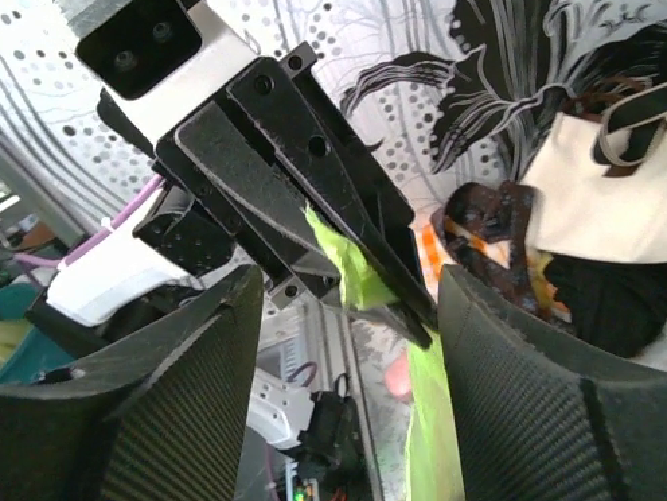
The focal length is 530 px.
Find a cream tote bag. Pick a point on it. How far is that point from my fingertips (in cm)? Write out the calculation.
Where the fingertips would meet: pixel (348, 272), depth ≈ 14.9 cm
Cream tote bag: pixel (623, 195), depth ≈ 68.8 cm
Forward = object depth - fingertip depth = 68.8 - 14.9 = 53.9 cm
Right of the fingertips ≈ 36.3 cm
Down from the fingertips ≈ -3.4 cm
Distance = sqrt(forward^2 + right^2 + down^2) = sqrt(53.9^2 + 36.3^2 + (-3.4)^2) = 65.1 cm
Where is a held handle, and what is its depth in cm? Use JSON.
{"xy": [354, 260], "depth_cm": 17.8}
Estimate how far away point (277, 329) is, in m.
0.951
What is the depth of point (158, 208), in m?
0.353
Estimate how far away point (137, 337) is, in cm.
9.4
